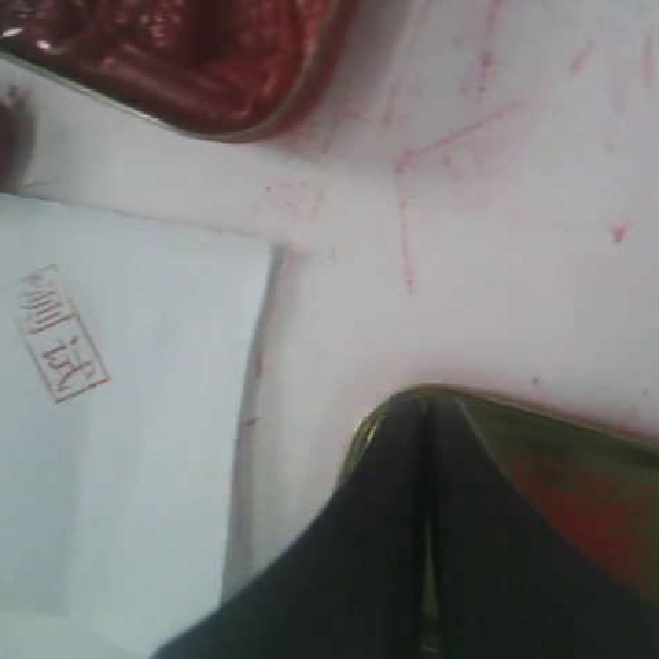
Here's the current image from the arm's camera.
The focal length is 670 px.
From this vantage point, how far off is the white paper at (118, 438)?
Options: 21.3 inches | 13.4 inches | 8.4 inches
8.4 inches
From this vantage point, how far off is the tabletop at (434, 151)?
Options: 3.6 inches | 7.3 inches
7.3 inches
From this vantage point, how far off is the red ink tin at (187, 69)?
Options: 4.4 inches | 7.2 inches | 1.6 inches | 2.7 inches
7.2 inches
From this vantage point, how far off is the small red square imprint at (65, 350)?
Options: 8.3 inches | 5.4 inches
8.3 inches
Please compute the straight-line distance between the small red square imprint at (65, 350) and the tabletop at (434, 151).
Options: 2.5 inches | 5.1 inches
5.1 inches
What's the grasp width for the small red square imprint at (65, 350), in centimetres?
2.1 centimetres
